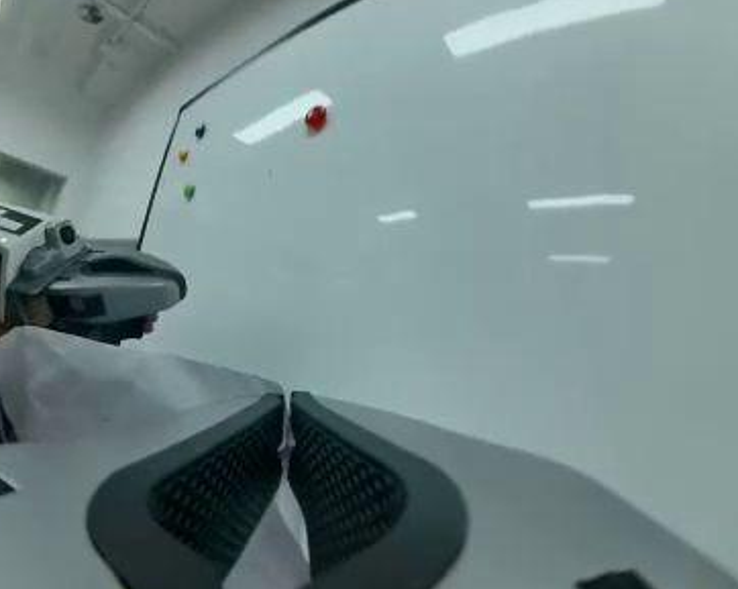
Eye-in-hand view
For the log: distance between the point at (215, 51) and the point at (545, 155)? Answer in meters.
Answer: Around 1.973 meters
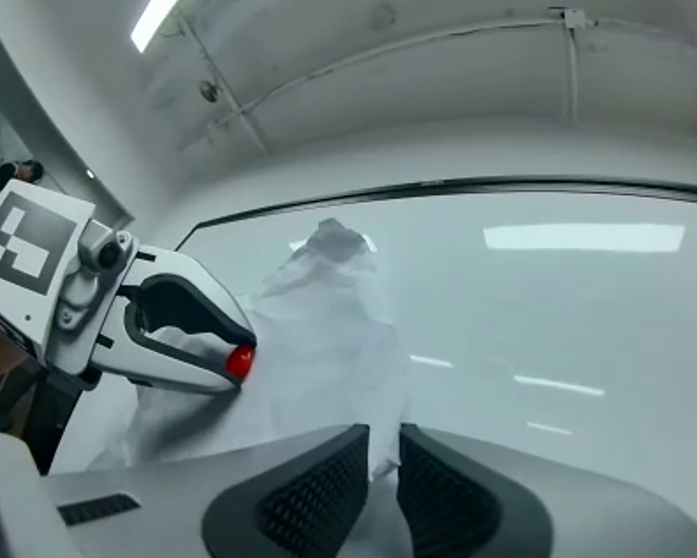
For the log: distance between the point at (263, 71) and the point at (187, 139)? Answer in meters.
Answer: Around 1.716 meters
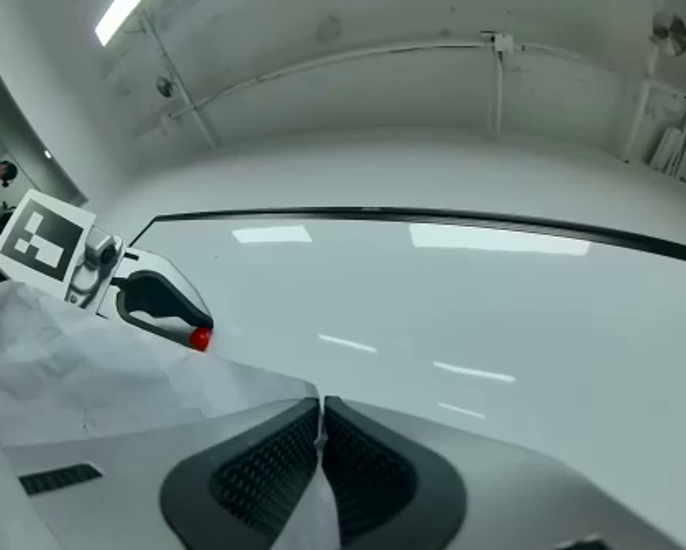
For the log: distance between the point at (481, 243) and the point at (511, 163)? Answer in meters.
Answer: Around 1.178 meters
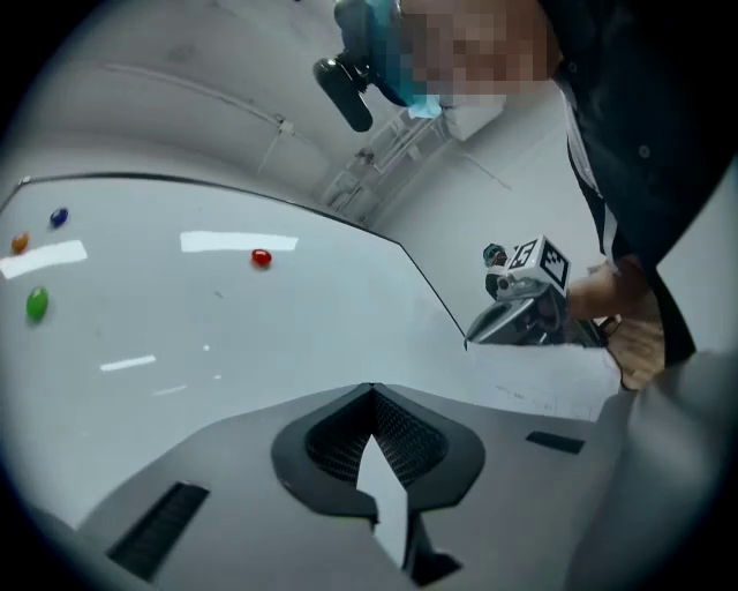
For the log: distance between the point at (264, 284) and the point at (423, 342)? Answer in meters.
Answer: Around 0.383 meters
